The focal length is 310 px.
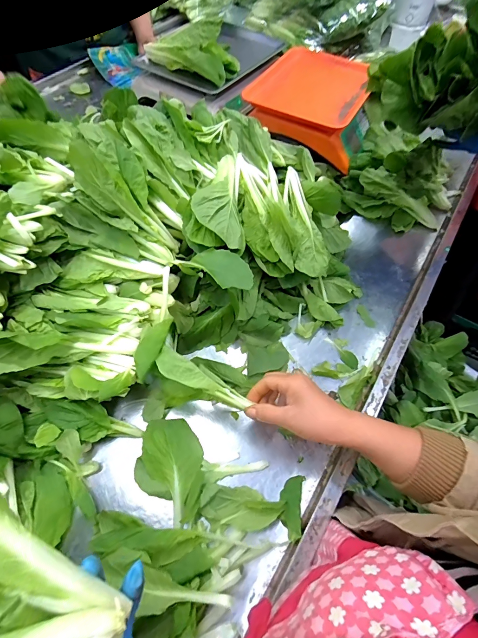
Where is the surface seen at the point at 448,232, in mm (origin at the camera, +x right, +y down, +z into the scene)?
(390, -161, 580)

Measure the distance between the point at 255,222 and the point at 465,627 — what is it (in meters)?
0.43

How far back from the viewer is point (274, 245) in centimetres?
45.0

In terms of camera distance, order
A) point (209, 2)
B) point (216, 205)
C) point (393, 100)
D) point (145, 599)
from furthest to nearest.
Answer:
point (209, 2)
point (393, 100)
point (216, 205)
point (145, 599)

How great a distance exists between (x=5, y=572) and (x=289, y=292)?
0.45m

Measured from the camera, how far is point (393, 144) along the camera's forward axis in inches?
26.21

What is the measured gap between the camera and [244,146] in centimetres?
52.5

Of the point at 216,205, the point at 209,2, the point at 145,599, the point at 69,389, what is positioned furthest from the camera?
the point at 209,2

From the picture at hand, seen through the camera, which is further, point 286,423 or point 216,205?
point 216,205

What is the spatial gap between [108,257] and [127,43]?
0.94 metres

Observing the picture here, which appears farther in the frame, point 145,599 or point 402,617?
point 145,599

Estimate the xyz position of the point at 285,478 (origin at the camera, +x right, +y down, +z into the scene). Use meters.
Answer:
(0.059, 0.205, 0.400)

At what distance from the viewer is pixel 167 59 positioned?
2.274ft

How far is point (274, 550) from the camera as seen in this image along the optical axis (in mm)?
362

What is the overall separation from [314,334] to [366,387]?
0.11m

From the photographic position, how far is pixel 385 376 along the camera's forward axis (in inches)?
17.75

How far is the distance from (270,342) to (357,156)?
1.551 ft

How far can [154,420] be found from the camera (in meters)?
0.42

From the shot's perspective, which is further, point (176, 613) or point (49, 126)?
point (49, 126)

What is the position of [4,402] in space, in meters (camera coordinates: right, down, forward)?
(-0.274, 0.097, 0.364)

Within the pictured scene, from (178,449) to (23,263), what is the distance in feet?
0.95

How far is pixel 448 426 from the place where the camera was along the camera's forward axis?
1.889 ft

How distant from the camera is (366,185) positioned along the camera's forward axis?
639 mm
